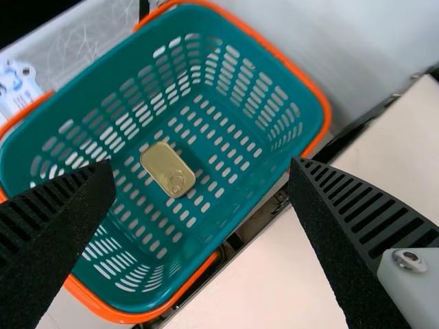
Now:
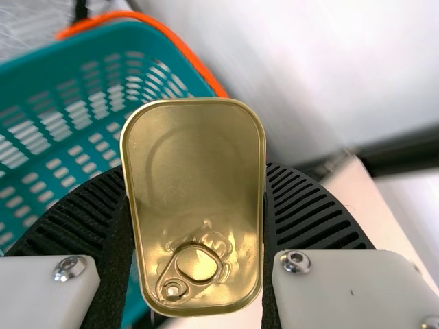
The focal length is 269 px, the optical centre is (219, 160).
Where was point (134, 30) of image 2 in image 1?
[187, 12]
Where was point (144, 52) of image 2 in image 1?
[199, 32]
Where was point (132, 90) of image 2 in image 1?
[195, 72]
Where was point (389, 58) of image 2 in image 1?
out of view
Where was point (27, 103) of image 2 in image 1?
[119, 92]
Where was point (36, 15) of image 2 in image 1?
[114, 39]
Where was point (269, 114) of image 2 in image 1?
[326, 68]
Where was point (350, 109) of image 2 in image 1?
[411, 31]
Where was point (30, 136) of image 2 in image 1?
[124, 124]
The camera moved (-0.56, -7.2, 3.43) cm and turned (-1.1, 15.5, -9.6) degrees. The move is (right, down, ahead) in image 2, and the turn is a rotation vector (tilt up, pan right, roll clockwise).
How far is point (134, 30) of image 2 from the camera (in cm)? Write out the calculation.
In image 1: (187, 12)
Lens distortion: small
Corrected for the turn = (187, 12) rotated by (1.1, -15.5, 9.6) degrees = (137, -14)
Parallax in y = -14 - 30 = -44 px
Pixels from centre = -14 - 160 = -174 px
Depth = (focal length * move down - pixels from centre * move ahead) / parallax = (269 * (-7.2) - (-174) * 3.43) / (-44) = (-1936.8 - (-596.82)) / (-44) = -1339.98 / (-44) = 30.5 cm
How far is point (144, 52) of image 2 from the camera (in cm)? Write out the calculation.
In image 1: (199, 32)
Lens distortion: small
Corrected for the turn = (199, 32) rotated by (1.1, -15.5, 9.6) degrees = (146, 11)
Parallax in y = 11 - 52 = -41 px
Pixels from centre = 11 - 160 = -149 px
Depth = (focal length * move down - pixels from centre * move ahead) / parallax = (269 * (-7.2) - (-149) * 3.43) / (-41) = (-1936.8 - (-511.07)) / (-41) = -1425.73 / (-41) = 34.8 cm
